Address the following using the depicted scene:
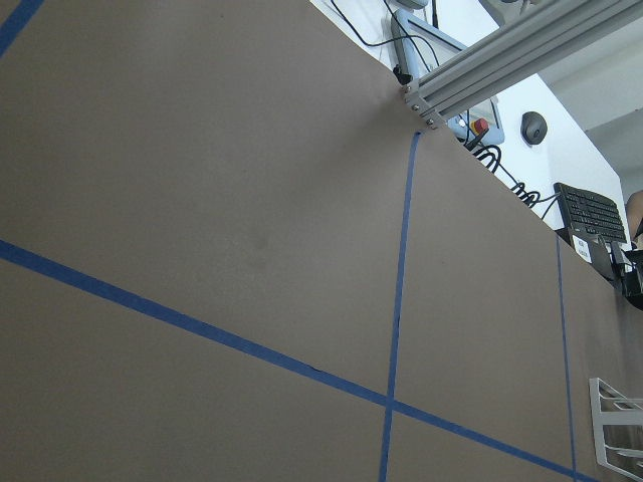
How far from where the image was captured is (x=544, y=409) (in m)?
0.64

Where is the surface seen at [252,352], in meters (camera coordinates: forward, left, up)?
(0.360, 0.053, -0.084)

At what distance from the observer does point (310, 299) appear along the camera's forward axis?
41.4 centimetres

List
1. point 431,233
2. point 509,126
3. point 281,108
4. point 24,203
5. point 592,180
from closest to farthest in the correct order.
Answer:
point 24,203
point 281,108
point 431,233
point 509,126
point 592,180

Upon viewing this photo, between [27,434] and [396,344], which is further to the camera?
[396,344]

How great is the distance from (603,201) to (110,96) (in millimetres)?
1435

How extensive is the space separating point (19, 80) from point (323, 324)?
28.9cm

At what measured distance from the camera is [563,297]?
78.5cm

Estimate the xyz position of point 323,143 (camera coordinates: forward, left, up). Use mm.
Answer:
(482, -1, 104)

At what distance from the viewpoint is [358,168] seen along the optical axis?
51.0 cm

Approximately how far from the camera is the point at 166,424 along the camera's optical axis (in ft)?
1.00

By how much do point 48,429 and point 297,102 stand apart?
13.81 inches

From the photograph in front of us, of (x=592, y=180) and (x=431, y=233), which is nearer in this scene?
(x=431, y=233)

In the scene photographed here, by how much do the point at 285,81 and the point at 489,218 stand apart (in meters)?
0.38

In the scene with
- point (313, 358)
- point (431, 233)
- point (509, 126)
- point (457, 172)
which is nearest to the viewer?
point (313, 358)

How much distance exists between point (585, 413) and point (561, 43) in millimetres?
550

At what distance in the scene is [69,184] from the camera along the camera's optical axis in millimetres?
304

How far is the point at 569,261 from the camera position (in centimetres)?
84.5

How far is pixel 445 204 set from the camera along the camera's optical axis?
612 mm

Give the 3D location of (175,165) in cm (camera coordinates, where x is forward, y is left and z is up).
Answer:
(36.0, 11.3, 6.1)

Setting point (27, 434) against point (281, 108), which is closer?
point (27, 434)

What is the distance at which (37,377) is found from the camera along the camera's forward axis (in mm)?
264

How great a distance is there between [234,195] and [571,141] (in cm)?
131.7
